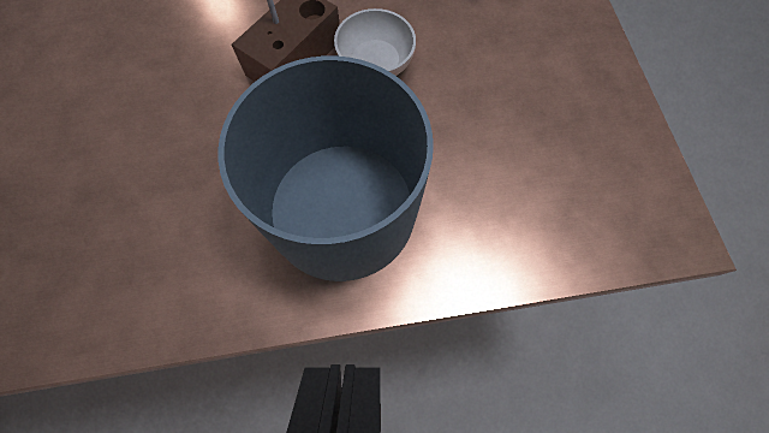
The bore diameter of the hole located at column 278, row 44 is 1.3cm.
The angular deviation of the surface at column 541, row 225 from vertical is 90 deg.
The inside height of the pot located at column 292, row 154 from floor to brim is 14.4cm.
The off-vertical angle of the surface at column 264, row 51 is 90 deg.
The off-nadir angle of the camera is 20 deg.
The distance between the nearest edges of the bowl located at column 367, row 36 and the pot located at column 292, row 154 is 7.9cm.
